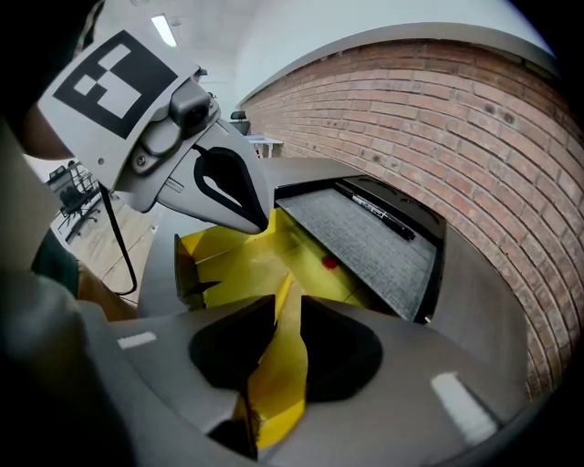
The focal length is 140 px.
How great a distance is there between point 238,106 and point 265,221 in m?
4.105

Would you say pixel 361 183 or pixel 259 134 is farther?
pixel 259 134

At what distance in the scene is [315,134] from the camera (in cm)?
87.6

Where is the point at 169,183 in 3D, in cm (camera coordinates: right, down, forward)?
(-9.0, -3.4, 8.1)

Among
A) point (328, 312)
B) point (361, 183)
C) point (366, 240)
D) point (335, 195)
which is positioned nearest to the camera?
point (328, 312)

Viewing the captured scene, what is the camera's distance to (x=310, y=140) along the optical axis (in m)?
0.939

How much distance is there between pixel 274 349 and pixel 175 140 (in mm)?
186

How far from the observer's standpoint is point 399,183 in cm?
48.7

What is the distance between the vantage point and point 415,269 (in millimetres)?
109

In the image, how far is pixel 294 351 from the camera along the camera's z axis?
0.103 m

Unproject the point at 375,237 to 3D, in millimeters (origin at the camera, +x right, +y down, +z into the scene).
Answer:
(98, 10, 143)

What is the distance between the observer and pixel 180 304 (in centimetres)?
12.2

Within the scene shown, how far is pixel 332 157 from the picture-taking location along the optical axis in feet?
2.628

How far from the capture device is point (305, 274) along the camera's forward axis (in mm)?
167

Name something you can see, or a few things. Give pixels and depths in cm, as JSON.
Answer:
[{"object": "open yellow box", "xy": [255, 267], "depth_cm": 16.9}, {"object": "gray mat", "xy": [365, 242], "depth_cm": 13.6}]

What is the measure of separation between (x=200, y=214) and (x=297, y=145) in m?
1.255

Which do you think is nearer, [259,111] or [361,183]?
[361,183]

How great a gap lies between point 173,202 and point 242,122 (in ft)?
9.876
